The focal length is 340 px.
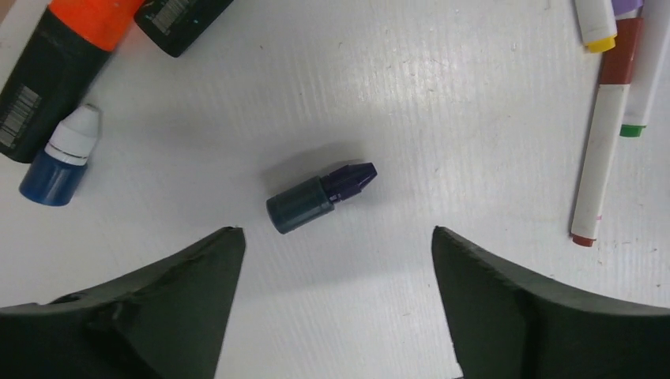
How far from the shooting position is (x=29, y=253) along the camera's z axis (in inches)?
7.42

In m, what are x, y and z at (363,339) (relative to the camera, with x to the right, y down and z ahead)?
(0.015, 0.094, 0.220)

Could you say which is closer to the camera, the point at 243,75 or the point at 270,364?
the point at 243,75

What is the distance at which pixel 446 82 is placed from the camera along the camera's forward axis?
0.171 metres

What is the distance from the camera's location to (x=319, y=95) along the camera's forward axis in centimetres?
17.0

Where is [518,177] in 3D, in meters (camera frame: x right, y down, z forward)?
(0.100, -0.009, 0.190)

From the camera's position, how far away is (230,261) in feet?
0.414

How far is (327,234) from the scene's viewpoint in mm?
194

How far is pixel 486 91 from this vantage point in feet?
0.570

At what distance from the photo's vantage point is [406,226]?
195 millimetres

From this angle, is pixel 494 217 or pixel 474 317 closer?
pixel 474 317

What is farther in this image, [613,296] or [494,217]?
[613,296]

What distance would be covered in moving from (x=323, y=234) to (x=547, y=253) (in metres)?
0.136

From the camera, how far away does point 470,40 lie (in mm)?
165

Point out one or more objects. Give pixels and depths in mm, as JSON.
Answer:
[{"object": "orange-capped marker", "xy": [63, 39], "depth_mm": 141}, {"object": "small blue bottle", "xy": [58, 158], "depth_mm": 156}]

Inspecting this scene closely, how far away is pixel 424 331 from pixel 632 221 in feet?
0.466

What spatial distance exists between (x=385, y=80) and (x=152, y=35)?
107 millimetres

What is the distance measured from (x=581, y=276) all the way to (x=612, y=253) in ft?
0.077
